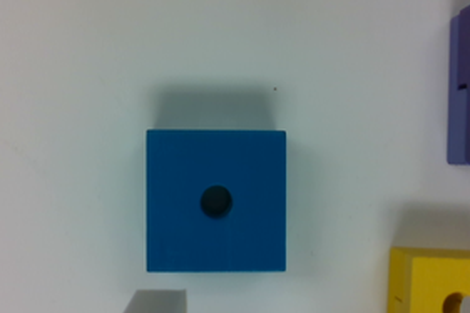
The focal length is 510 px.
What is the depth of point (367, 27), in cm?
27.0
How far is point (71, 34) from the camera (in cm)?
26.6
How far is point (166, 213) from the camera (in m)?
0.240
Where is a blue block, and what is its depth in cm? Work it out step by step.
Pixel: (191, 238)
Edge pixels: (216, 131), (216, 270)
Apparent span = 270 - 131 = 139 px
Actual span ≈ 6.5 cm
Depth = focal length · actual span / apparent span = 510 · 6.5 / 139 = 23.8 cm
